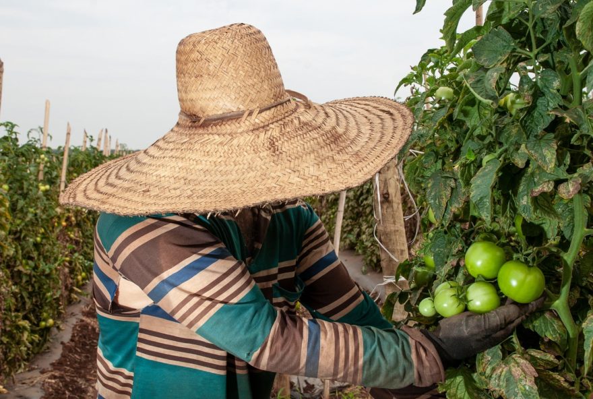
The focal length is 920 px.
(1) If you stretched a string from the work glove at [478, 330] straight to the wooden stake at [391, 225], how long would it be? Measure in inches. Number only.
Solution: 28.3
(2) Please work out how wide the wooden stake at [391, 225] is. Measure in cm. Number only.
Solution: 5.9
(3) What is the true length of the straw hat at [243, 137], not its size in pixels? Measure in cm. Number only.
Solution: 56.2
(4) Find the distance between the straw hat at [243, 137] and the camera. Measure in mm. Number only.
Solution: 1428
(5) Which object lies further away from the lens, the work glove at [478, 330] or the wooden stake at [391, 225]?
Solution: wooden stake
